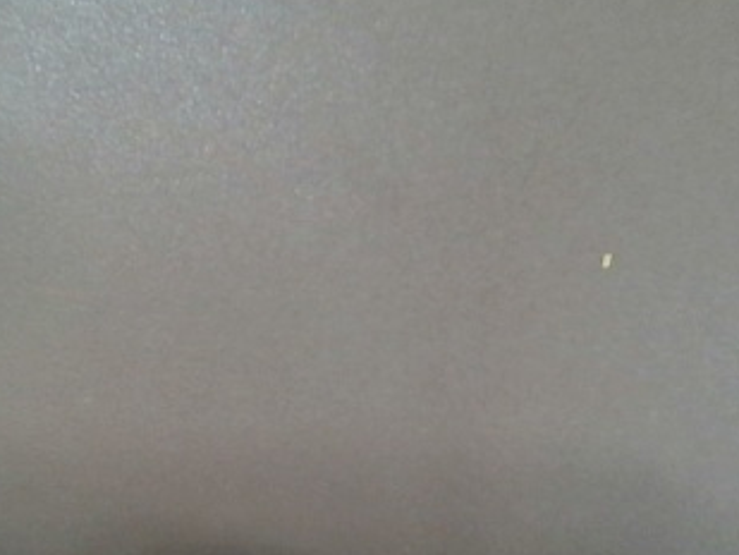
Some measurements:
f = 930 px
* **the spot at [247, 553] depth estimate:** 0.16 meters
* **the spot at [192, 233] depth estimate:** 0.16 meters
* **the spot at [723, 350] depth estimate:** 0.16 meters
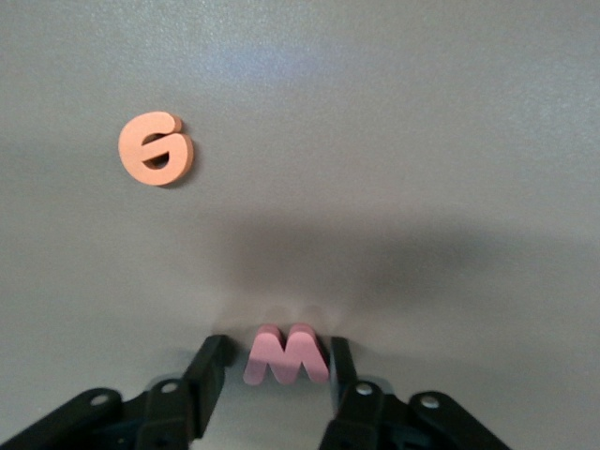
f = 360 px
* **the spot at [142, 257] depth estimate:** 0.15 meters
* **the spot at [219, 410] depth estimate:** 0.16 meters
* **the spot at [393, 239] depth estimate:** 0.14 meters
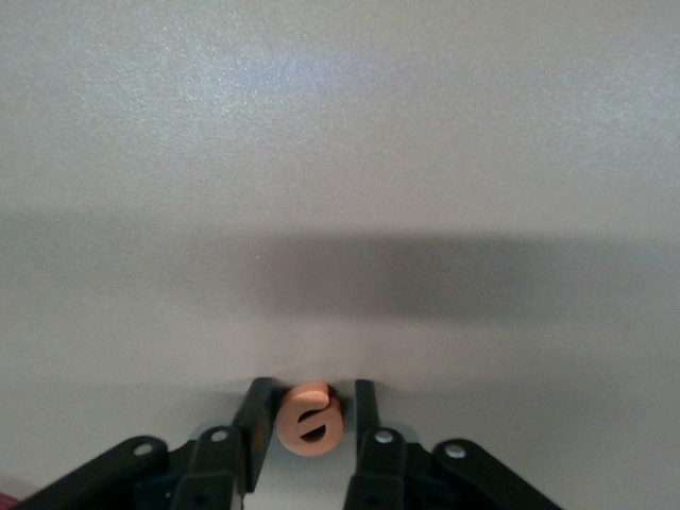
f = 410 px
* **the spot at [385, 147] depth estimate:** 0.14 meters
* **the spot at [522, 169] depth estimate:** 0.14 meters
* **the spot at [385, 462] depth estimate:** 0.11 meters
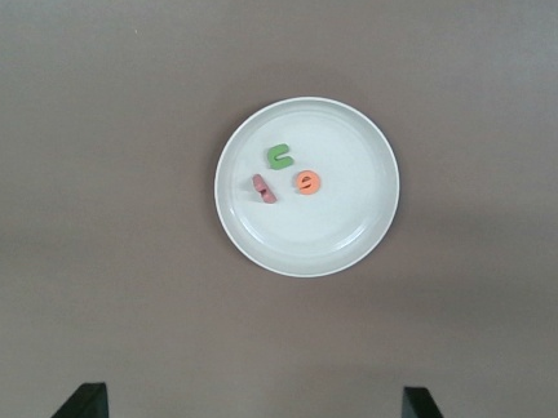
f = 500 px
* **the spot at [477, 187] depth estimate:** 0.56 meters
* **the spot at [428, 379] depth estimate:** 0.63 meters
* **the spot at [377, 119] depth estimate:** 0.54 meters
